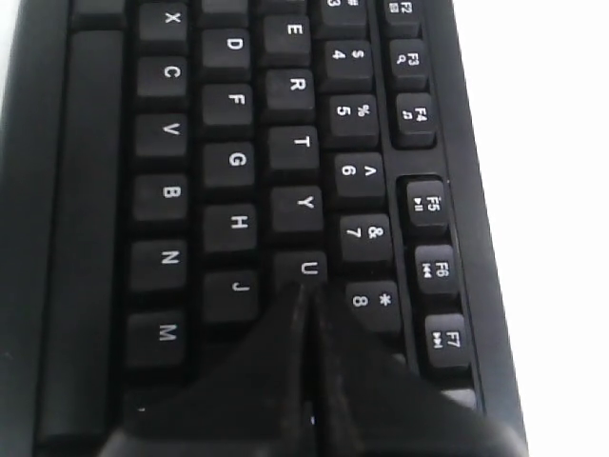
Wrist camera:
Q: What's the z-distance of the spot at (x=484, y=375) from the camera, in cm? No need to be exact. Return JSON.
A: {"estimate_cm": 13}
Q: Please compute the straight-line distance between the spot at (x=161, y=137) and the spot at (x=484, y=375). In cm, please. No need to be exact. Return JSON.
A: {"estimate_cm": 11}
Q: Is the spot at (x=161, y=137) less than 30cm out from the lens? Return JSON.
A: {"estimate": true}
